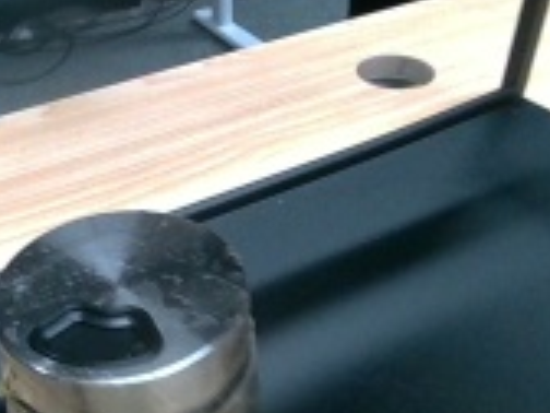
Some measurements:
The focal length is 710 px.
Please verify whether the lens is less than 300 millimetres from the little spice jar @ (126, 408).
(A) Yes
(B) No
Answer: A
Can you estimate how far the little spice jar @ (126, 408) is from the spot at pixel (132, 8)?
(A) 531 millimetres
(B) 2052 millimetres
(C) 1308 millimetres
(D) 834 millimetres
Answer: B
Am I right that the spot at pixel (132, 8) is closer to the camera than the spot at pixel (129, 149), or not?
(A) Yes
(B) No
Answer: B
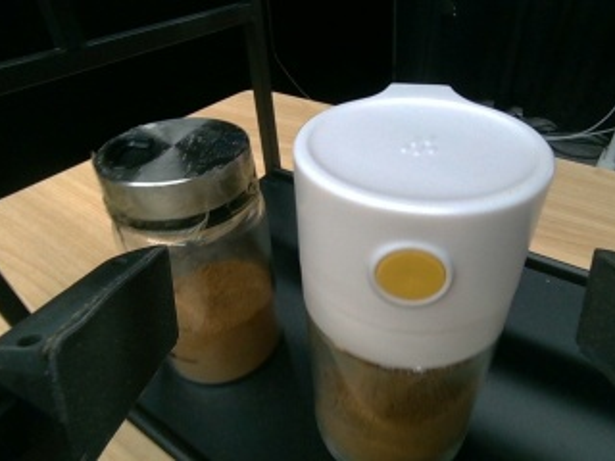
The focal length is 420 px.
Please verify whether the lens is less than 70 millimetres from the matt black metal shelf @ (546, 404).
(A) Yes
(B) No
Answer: B
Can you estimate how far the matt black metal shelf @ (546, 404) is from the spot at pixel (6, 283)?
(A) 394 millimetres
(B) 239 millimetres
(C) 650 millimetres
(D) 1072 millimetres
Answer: B
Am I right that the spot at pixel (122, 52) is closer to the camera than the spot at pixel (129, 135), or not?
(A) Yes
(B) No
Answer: B
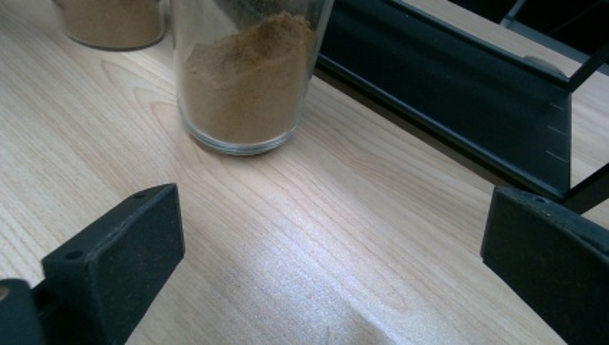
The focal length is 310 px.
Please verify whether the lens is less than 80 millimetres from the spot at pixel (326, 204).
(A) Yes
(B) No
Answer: B
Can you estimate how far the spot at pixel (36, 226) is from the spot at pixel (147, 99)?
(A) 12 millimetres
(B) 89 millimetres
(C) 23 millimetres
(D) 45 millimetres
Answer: B
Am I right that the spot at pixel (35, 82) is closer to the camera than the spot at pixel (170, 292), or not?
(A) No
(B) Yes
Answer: A
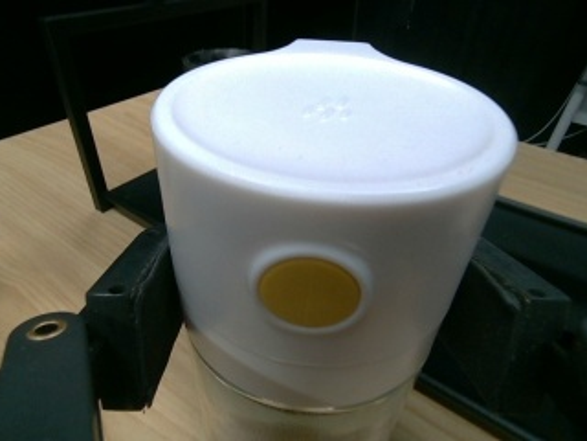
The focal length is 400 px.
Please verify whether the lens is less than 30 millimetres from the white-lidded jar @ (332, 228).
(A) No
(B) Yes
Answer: A
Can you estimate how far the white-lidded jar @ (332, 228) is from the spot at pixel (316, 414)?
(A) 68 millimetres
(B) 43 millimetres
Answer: B
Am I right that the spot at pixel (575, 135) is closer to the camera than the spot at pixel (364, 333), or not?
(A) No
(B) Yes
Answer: A
